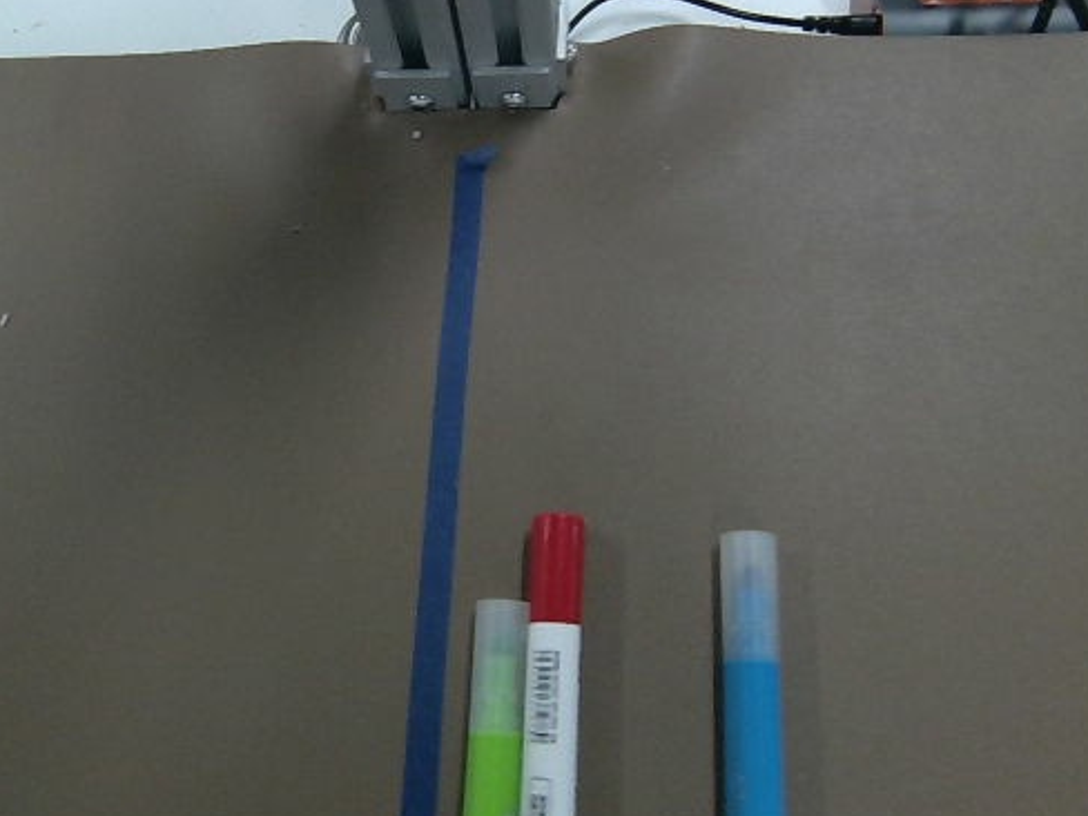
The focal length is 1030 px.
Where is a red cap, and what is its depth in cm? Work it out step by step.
Position in the image: (558, 533)
Edge pixels: (556, 513), (556, 620)
Span in pixels = 620 - 513 = 107 px
Actual span ≈ 3.0 cm
Depth = focal length · actual span / span in pixels = 1030 · 3.0 / 107 = 28.9 cm
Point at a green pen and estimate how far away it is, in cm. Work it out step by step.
Position in the image: (500, 629)
Edge pixels: (468, 722), (521, 725)
Span in pixels = √((521 - 468)² + (725 - 722)²) = 53 px
Actual span ≈ 1.5 cm
Depth = focal length · actual span / span in pixels = 1030 · 1.5 / 53 = 29.2 cm
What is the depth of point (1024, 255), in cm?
32.7
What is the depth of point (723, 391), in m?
0.323
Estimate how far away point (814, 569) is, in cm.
30.0
